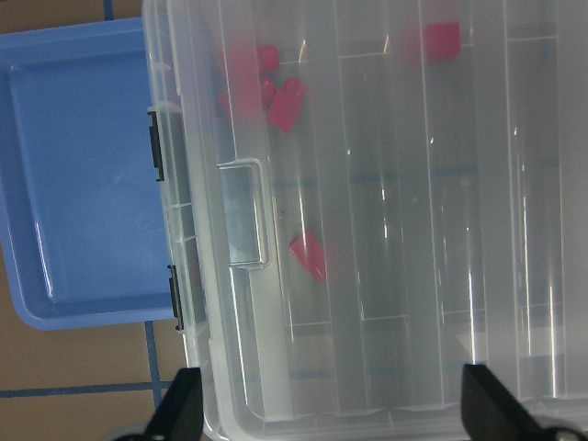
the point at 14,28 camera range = 46.5 cm
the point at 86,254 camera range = 50.8 cm
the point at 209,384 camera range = 31.0 cm
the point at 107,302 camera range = 50.7 cm
